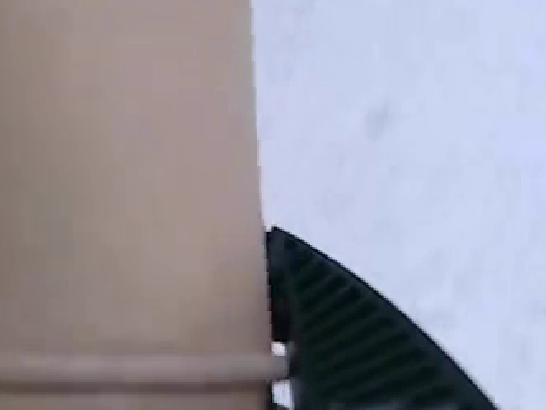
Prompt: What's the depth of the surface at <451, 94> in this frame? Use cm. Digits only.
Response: 30.5

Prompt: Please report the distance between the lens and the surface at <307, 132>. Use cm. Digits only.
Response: 29.7

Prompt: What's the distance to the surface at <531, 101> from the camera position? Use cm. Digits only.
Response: 30.9

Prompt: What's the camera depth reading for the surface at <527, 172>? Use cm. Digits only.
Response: 30.5

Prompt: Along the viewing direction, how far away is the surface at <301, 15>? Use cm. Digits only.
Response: 30.1

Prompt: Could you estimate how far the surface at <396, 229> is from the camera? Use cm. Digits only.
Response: 29.8

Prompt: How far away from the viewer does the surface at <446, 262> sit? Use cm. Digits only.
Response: 29.8

